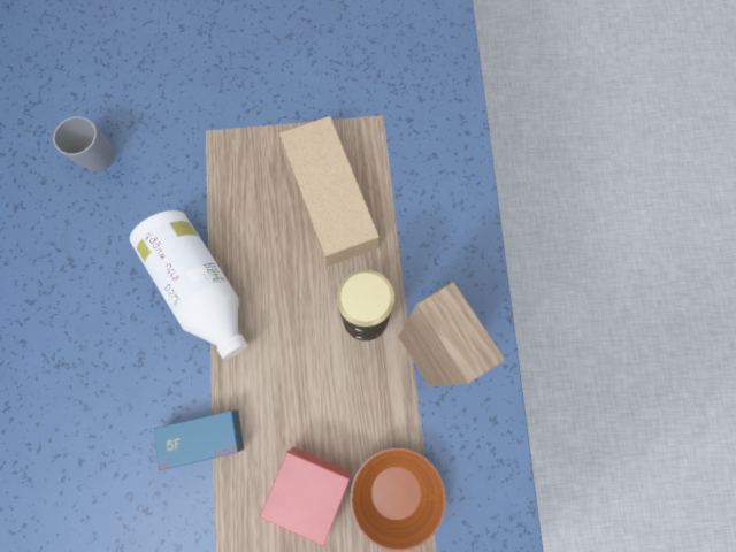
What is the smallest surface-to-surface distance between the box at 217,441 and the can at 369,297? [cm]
15
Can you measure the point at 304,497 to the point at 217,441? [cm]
11
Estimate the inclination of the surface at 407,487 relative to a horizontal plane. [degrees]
0
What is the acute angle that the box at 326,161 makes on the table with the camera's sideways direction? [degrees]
69
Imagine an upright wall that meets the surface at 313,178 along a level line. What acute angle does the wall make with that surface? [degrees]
90
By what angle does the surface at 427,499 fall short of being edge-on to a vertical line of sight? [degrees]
38
